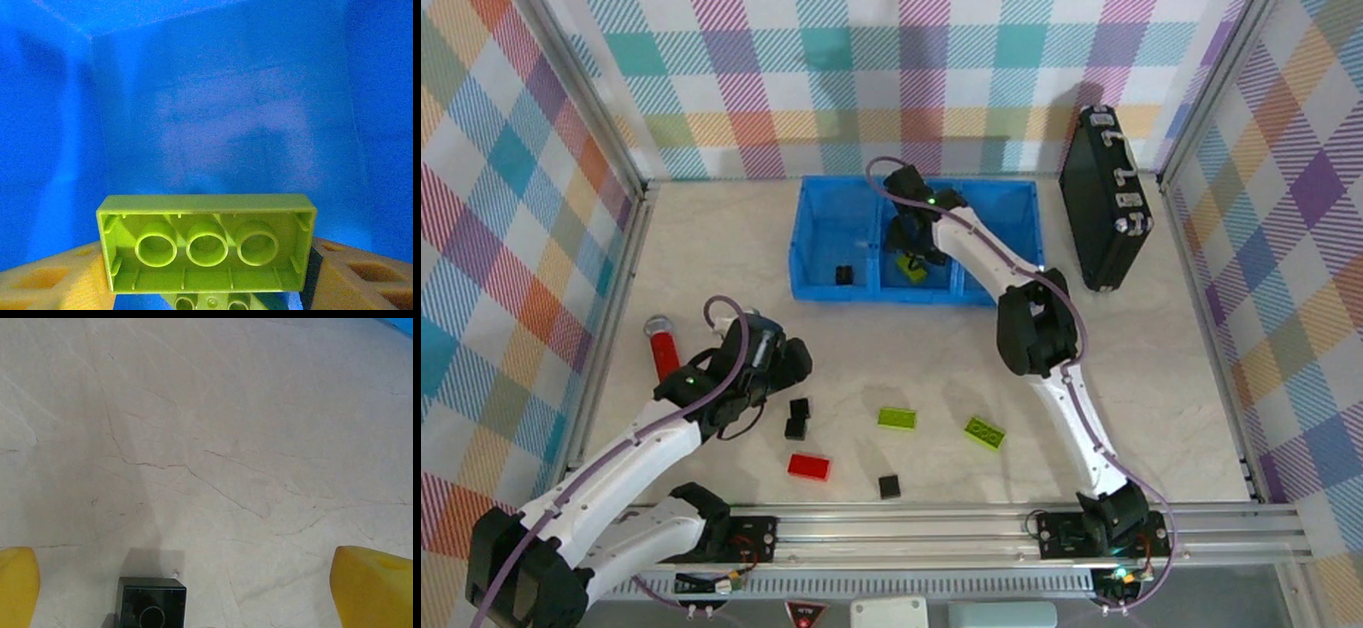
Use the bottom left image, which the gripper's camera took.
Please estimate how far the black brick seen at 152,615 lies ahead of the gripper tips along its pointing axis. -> 2 in
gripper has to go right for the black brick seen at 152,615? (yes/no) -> no
